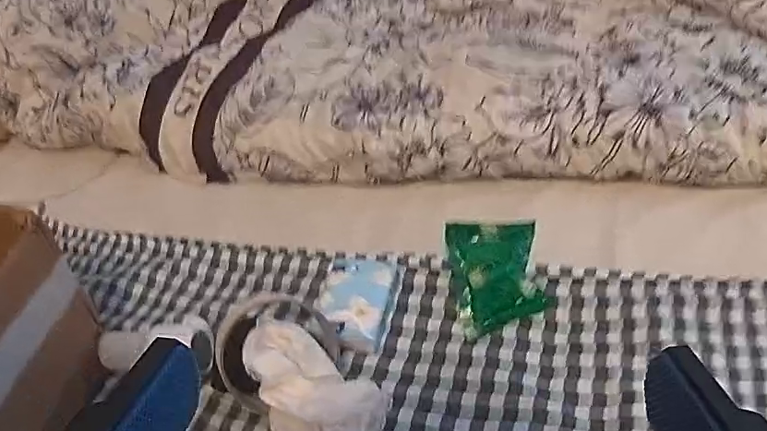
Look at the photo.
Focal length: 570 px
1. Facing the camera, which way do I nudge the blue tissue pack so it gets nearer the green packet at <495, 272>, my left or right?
left
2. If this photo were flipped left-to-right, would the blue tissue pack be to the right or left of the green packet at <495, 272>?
right
